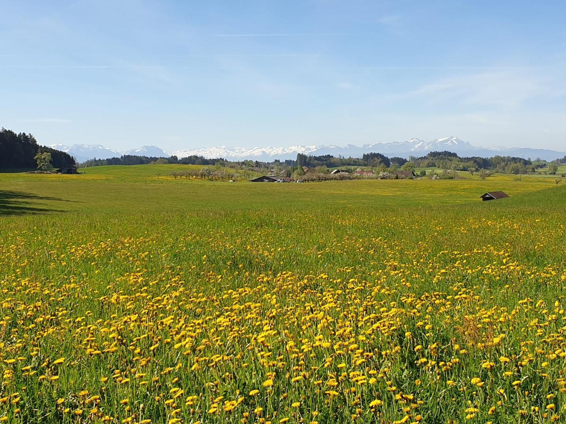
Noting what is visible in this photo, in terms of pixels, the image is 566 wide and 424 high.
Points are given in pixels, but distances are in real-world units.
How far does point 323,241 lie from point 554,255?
6.59 m

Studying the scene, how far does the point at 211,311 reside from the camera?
22.1ft

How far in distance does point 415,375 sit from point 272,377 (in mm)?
1534

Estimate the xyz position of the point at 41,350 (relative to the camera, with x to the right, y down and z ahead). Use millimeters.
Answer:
(-3074, 1762, 5359)

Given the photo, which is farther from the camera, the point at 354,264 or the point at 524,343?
the point at 354,264

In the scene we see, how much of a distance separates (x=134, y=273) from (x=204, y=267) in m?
1.71

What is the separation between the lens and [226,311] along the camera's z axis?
6.83m

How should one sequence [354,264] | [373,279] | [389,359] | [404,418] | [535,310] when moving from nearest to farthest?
[404,418], [389,359], [535,310], [373,279], [354,264]

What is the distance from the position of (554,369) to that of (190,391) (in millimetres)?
3701

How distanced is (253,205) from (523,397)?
163ft

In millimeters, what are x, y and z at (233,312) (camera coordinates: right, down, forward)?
(-773, 1569, 6536)

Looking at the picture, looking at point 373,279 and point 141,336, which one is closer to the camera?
point 141,336

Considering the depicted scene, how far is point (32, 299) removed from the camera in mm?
7649

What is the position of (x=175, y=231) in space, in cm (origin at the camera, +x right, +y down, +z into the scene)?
(-438, 78, 1702)

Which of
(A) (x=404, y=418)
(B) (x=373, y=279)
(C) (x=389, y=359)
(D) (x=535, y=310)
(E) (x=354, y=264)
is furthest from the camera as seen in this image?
(E) (x=354, y=264)

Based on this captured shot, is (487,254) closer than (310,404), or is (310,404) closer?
(310,404)

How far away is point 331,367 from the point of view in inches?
180

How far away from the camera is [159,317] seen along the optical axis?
6488 mm

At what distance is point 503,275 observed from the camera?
8.63 metres

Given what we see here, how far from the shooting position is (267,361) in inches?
180

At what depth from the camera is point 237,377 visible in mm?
4489

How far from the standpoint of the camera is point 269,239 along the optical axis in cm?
1473

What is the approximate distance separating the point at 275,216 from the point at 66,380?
18.6m
